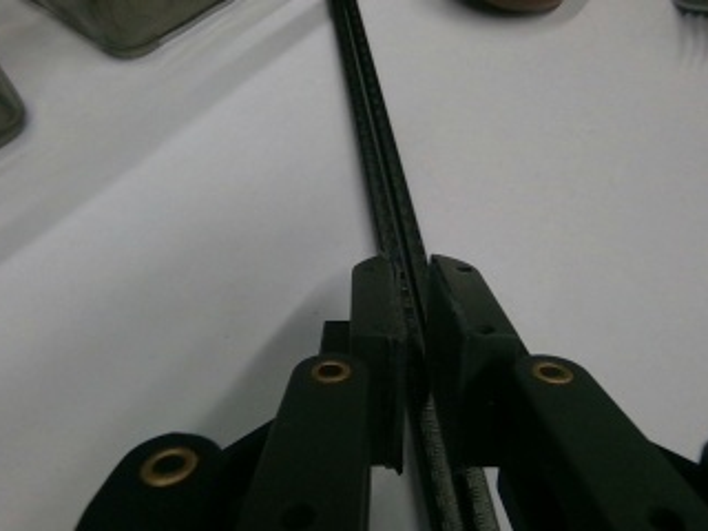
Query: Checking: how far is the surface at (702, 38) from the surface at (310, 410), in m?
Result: Close to 0.234 m.
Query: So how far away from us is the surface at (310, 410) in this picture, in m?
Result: Its depth is about 0.063 m.
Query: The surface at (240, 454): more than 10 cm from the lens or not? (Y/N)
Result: N
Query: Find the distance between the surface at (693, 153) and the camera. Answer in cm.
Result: The depth is 16.4 cm.
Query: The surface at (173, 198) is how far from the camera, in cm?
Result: About 13.3 cm.
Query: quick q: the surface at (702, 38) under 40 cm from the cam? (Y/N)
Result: Y
